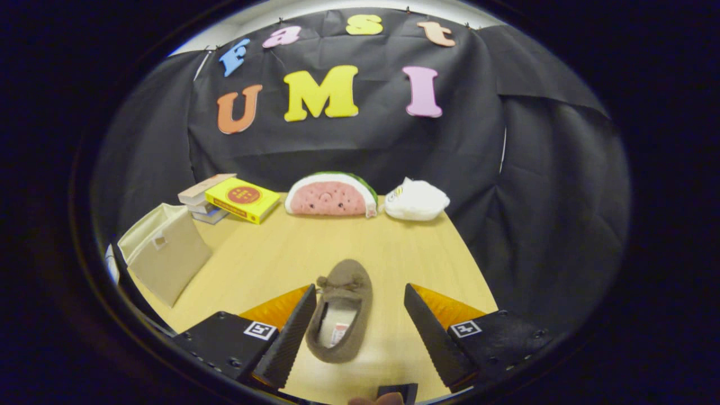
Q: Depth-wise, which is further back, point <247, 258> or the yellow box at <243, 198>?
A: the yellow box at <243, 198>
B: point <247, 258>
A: A
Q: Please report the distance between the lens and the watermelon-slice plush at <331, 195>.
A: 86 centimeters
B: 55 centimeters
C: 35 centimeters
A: B
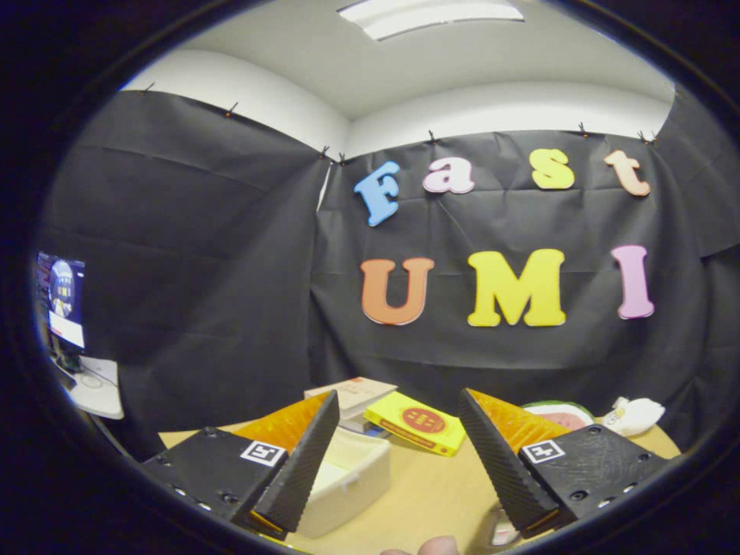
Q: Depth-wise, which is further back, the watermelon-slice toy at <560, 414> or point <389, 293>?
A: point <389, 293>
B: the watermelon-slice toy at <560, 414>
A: A
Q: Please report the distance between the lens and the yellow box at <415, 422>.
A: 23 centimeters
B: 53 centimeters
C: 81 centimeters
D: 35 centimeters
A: B
